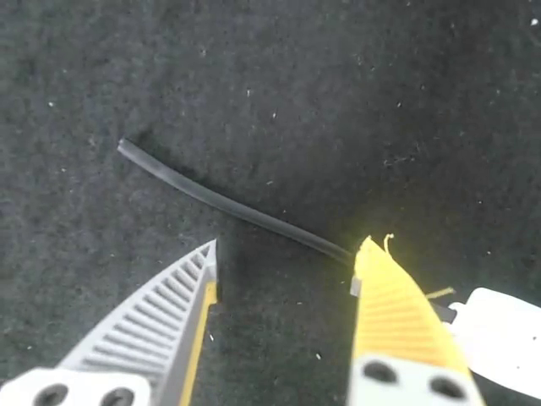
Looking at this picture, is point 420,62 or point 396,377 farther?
point 420,62

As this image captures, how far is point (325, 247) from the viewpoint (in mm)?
139

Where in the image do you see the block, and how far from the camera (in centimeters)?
(502, 338), 13.4 centimeters

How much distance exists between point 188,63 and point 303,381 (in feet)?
0.40

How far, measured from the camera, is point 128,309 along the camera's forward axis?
93 millimetres

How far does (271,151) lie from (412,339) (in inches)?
2.83

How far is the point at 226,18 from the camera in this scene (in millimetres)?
122

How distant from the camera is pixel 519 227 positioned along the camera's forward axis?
0.477 ft

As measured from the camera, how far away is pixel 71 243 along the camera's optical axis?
13.0 cm

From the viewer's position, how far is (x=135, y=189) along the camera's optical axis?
0.13 meters

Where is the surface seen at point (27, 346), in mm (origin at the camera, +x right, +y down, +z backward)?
(-82, 52, -135)

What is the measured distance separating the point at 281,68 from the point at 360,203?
0.05m

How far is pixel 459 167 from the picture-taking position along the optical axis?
13.9 centimetres

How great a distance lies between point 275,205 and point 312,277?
3.0cm

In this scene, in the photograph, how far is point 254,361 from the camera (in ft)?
0.47

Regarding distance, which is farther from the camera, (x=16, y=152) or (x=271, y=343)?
(x=271, y=343)

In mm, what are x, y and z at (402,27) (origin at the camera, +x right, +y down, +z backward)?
(47, -56, -128)
